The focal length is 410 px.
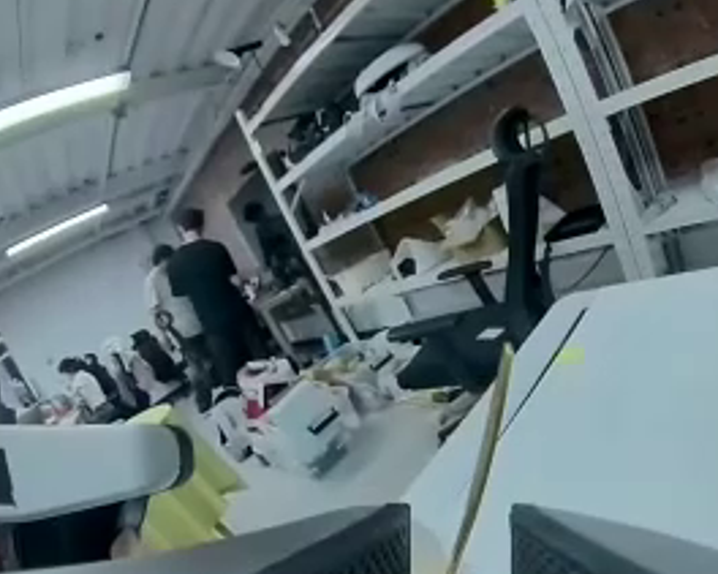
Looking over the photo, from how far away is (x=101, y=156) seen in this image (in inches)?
166.53

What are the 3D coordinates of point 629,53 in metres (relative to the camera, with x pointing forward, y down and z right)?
(1.404, -1.057, 1.123)

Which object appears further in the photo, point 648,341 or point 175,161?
point 175,161

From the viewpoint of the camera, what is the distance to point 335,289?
115.10 inches

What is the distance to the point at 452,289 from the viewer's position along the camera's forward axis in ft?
9.171

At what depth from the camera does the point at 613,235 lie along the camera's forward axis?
1.235 metres

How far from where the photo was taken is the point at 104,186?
4.647 metres

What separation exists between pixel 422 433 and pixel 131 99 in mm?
3350

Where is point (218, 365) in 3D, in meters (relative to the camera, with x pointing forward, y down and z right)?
(3.300, 0.618, -1.132)

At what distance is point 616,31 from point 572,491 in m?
1.988

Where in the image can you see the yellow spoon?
[480, 477]

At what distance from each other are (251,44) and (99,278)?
488.5 cm

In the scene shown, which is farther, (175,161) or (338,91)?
(175,161)

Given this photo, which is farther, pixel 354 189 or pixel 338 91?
pixel 354 189

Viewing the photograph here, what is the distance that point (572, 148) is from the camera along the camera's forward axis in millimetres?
1825

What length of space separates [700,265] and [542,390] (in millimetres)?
1851

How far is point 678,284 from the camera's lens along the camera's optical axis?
0.341m

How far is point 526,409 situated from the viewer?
30.3 cm
